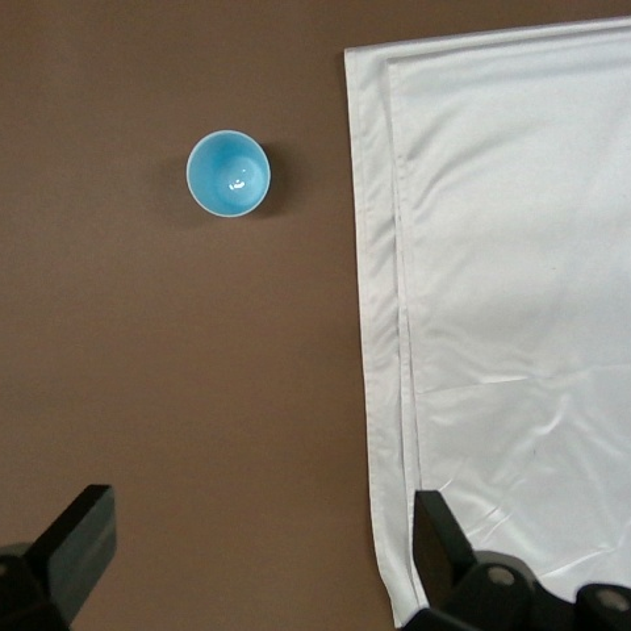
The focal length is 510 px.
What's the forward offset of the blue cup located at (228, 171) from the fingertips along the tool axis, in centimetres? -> 39
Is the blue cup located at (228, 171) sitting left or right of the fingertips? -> left
